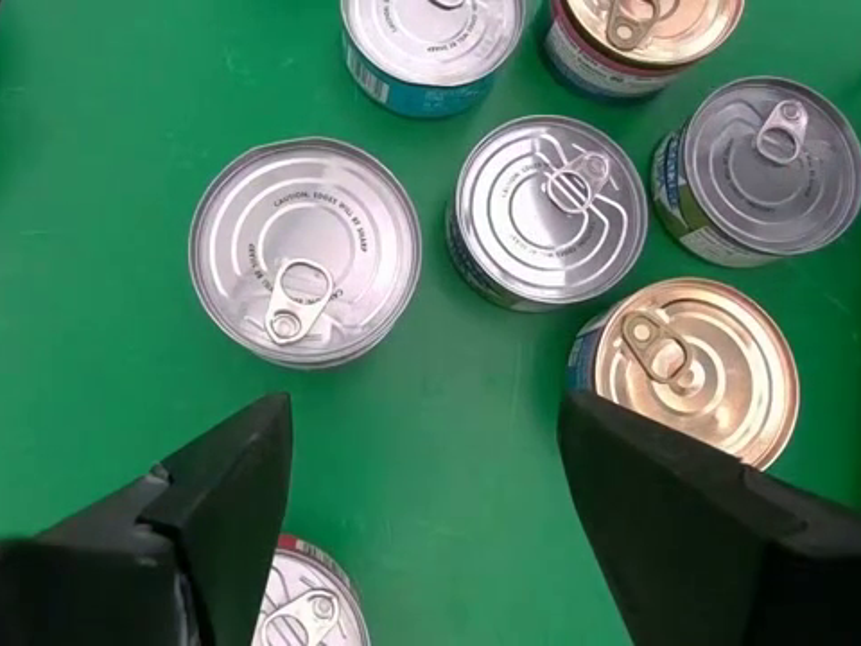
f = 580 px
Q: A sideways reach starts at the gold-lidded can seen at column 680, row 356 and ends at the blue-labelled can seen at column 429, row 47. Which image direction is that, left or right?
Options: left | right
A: left
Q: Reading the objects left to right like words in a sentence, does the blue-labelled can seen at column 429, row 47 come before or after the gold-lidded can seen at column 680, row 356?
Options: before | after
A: before
